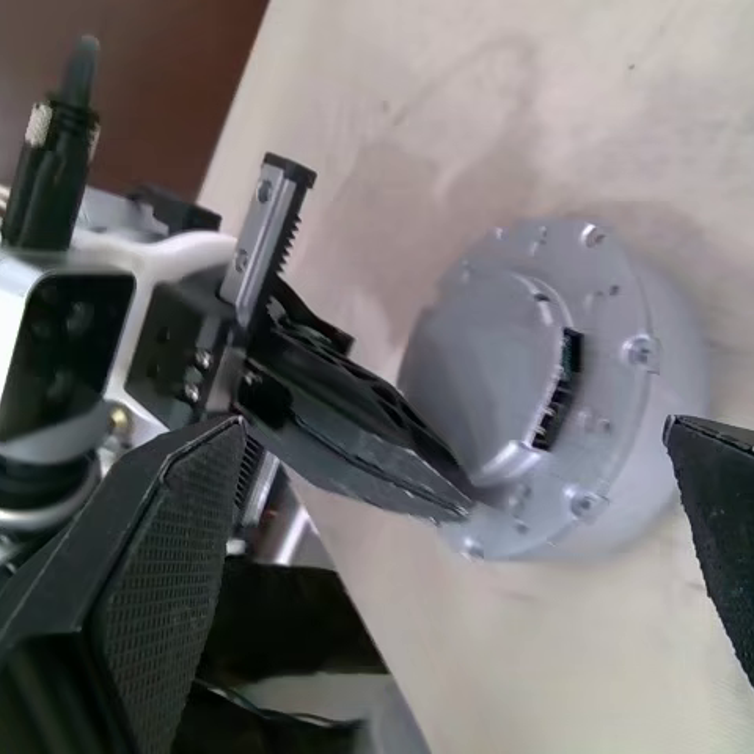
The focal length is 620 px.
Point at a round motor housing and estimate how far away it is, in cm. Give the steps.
Location: (553, 357)
Endpoints: (549, 220), (558, 556)
Size in pixels = sqrt((558 - 549)^2 + (556 - 220)^2) = 336 px
Physical size ≈ 8.3 cm
Depth = focal length * physical size / size in pixels = 620 * 8.3 / 336 = 15.3 cm
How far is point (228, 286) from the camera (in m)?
0.160
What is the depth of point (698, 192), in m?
0.168
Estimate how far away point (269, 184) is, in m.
0.156
